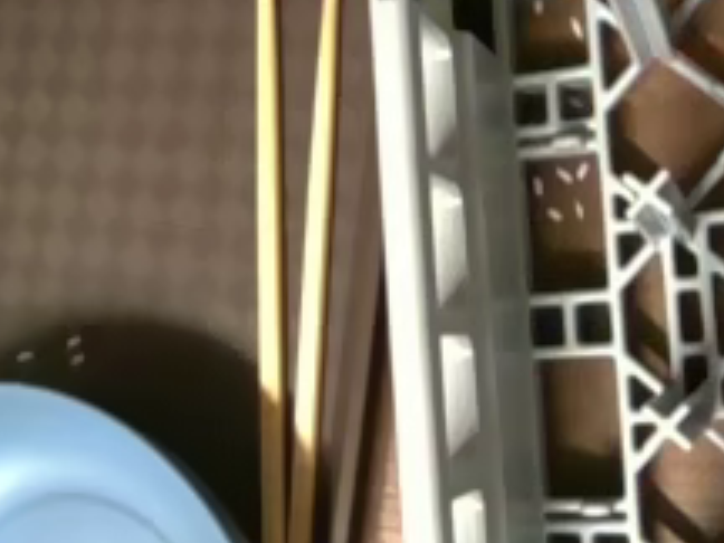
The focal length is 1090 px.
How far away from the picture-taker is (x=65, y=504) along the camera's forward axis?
390mm

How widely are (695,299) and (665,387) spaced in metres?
0.026

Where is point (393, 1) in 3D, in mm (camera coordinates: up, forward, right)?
(64, 258, 7)

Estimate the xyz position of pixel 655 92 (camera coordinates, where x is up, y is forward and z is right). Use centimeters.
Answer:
(5.4, 33.1, 8.7)

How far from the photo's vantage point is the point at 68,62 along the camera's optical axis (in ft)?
1.332

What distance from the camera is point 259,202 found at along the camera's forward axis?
0.373 m

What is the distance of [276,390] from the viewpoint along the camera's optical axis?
1.201 feet

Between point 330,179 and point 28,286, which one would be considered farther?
point 28,286

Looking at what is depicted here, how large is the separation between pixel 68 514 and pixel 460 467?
0.182 m

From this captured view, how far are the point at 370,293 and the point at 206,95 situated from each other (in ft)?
0.310

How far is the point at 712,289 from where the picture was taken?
1.025 ft

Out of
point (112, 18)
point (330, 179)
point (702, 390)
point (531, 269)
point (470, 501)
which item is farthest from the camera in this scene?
point (112, 18)

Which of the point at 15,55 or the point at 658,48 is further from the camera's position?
the point at 15,55

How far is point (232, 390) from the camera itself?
374 millimetres

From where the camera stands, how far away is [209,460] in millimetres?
375

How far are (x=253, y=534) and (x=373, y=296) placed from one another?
92 mm

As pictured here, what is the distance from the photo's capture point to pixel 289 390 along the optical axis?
367 millimetres

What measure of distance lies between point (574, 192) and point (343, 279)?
3.16 inches

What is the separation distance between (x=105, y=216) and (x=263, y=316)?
0.075 meters

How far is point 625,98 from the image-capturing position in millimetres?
334

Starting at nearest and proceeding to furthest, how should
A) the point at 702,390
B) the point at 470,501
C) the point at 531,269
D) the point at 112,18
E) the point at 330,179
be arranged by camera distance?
the point at 470,501 → the point at 702,390 → the point at 531,269 → the point at 330,179 → the point at 112,18

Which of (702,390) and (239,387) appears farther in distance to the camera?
(239,387)

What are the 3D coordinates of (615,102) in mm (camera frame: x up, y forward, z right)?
(50, 327, 75)
